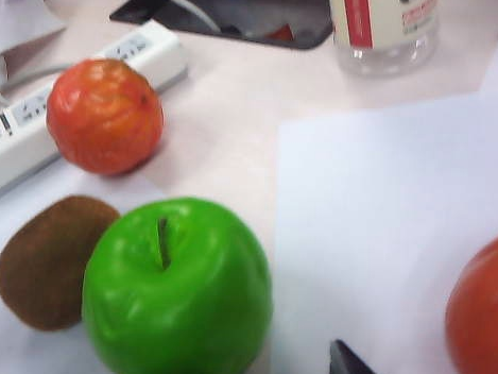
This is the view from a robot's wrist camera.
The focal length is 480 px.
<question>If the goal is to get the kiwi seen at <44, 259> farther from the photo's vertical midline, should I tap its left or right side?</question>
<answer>right</answer>
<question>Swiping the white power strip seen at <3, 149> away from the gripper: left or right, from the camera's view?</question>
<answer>left</answer>
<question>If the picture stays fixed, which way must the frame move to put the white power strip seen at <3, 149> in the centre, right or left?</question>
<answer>left</answer>
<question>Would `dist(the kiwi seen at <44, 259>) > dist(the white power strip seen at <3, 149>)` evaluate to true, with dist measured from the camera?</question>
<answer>no</answer>
